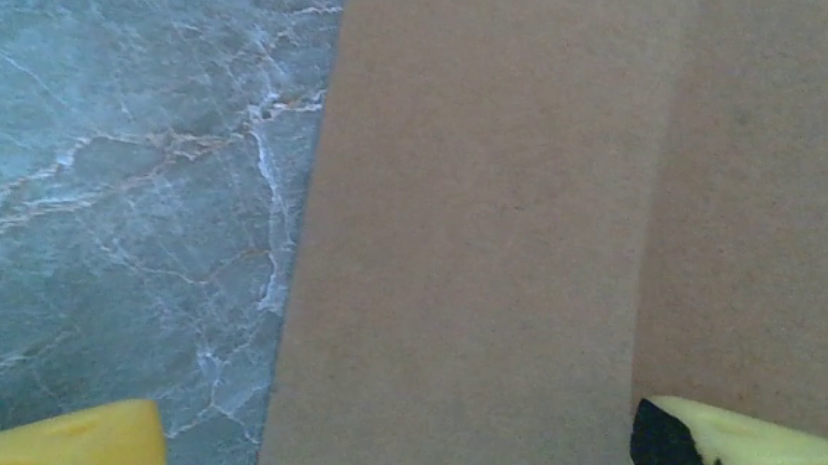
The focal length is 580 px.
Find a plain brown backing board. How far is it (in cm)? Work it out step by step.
Location: (449, 421)
Opposite edges: (310, 197), (644, 230)
Span in the image = sqrt((644 - 310)**2 + (230 - 197)**2) = 336 px
True span ~ 7.7 cm
Distance from the camera = focal length * true span / span in the image = 580 * 7.7 / 336 = 13.3 cm
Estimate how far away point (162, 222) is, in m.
0.112
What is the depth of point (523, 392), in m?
0.133
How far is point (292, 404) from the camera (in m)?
0.134
